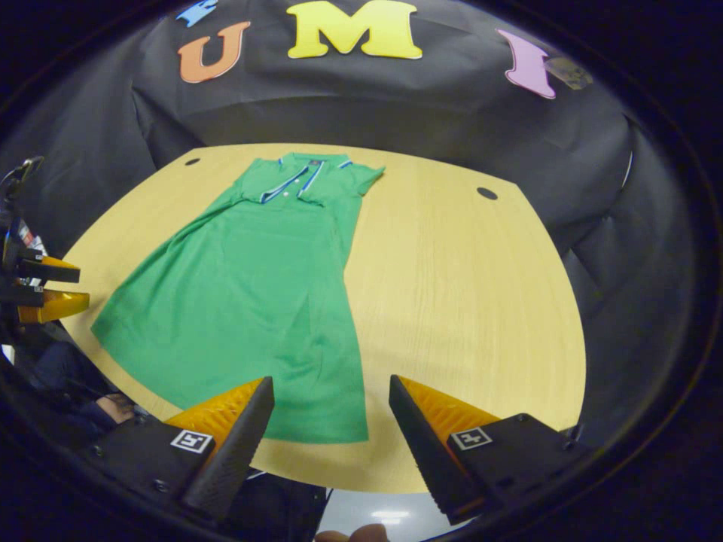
The z-distance from the camera to the collar @ <297, 177> is 0.453 m.
From where the picture was taken, the table @ <462, 301> is about 0.288 m away.
Between the surface at <348, 257> and the shirt @ <251, 301>, the greater distance from the camera belongs to the surface at <348, 257>.
In the real scene, the shirt @ <251, 301> and the collar @ <297, 177> are separated by 0.325 m, point to point.
The camera depth at the surface at <375, 385> is 0.210 m.
